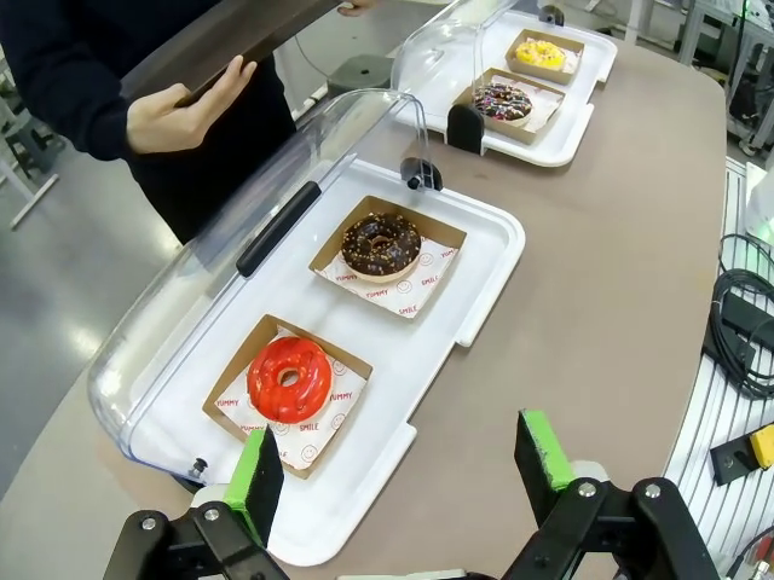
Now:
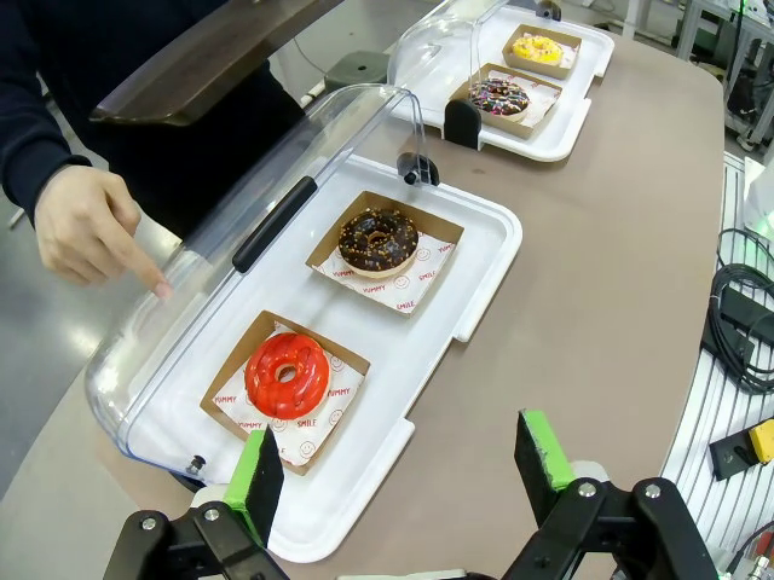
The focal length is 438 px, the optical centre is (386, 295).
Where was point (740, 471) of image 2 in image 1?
[741, 476]
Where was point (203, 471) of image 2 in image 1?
[205, 474]
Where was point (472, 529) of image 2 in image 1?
[473, 534]
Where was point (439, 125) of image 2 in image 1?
[442, 129]
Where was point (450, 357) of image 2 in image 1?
[452, 361]
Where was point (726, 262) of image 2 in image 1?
[727, 268]
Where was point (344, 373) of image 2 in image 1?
[346, 378]
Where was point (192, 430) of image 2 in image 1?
[195, 433]
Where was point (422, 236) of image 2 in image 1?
[425, 241]
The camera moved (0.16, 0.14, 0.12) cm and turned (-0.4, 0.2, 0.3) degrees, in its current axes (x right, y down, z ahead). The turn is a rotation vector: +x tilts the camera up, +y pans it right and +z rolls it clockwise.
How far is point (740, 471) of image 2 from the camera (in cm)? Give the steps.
In image 1: (741, 476)
Lens distortion: too large to triangulate
Depth by eye ≈ 43.8 cm
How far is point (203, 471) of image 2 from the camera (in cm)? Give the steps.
In image 1: (205, 474)
Lens distortion: too large to triangulate
Depth by eye ≈ 40.0 cm
